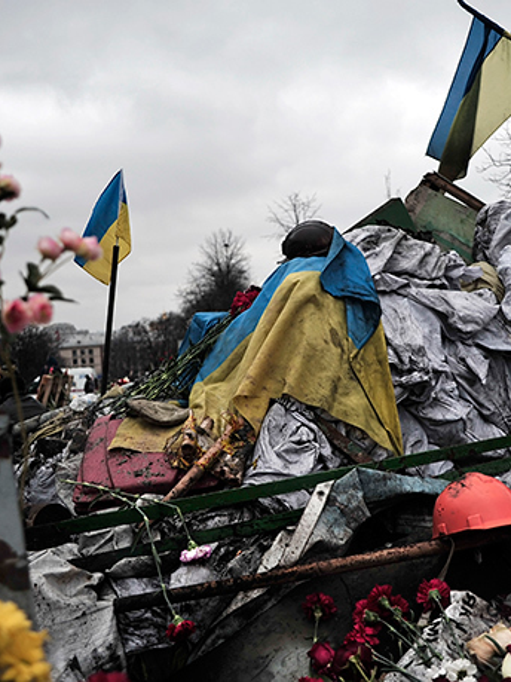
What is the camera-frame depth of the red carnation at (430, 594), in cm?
213.5
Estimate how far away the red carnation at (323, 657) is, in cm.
185.8
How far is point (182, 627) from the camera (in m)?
2.156
